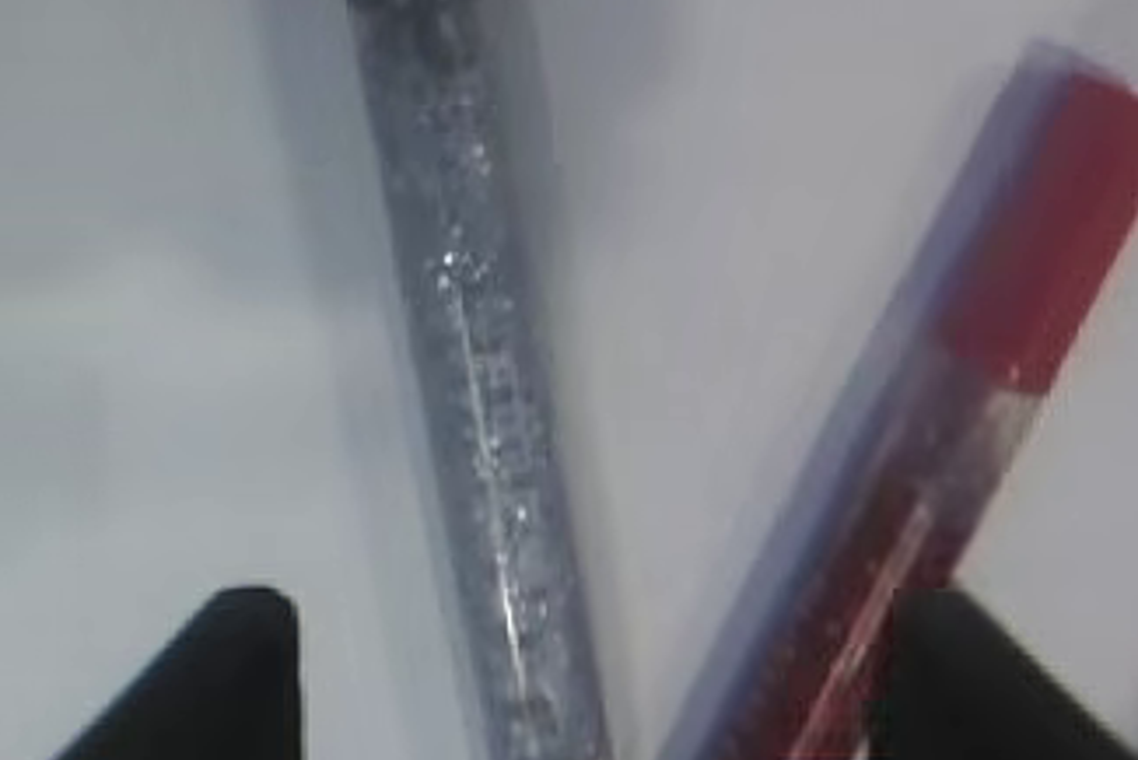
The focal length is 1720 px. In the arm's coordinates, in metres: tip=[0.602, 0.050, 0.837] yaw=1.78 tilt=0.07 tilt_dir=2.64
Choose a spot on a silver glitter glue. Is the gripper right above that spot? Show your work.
Silver glitter glue: at (456, 257)
Spot straight below the gripper: (556, 358)
Error right in the picture ≈ -0.011 m
Error up in the picture ≈ 0.012 m
Picture right, in the arm's axes = (cos(yaw), sin(yaw)) = (cos(1.78), sin(1.78)) = (-0.208, 0.978)
Picture up, in the arm's axes = (-sin(yaw), cos(yaw)) = (-0.978, -0.208)
Move = error right * picture right + error up * picture up = -0.011 * (-0.208, 0.978) + 0.012 * (-0.978, -0.208) = (-0.009, -0.013) m
Goal = tip + move = (0.602, 0.050) + (-0.009, -0.013) = (0.593, 0.037) m
Length of the move = sqrt((-0.009)^2 + (-0.013)^2) = 0.016 m
Lined up (within 0.02 m)? 0.016 < 0.02, so yes
